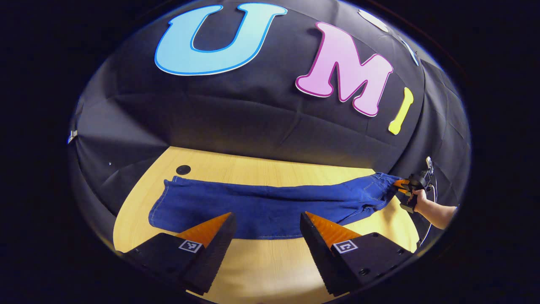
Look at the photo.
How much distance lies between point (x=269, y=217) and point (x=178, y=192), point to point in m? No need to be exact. 0.27
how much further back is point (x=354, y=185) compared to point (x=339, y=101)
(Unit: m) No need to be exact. 0.13
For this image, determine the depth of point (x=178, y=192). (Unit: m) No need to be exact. 0.31
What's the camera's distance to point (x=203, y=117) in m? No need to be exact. 0.37
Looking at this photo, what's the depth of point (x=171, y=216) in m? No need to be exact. 0.24
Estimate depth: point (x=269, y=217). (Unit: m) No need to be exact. 0.32
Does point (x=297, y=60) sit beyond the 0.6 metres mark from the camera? no
